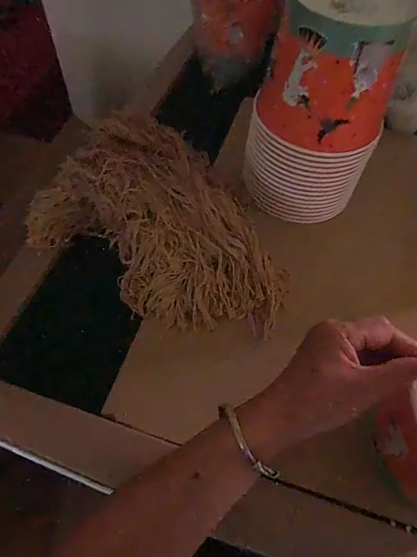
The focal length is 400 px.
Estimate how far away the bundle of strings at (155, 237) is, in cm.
51.4
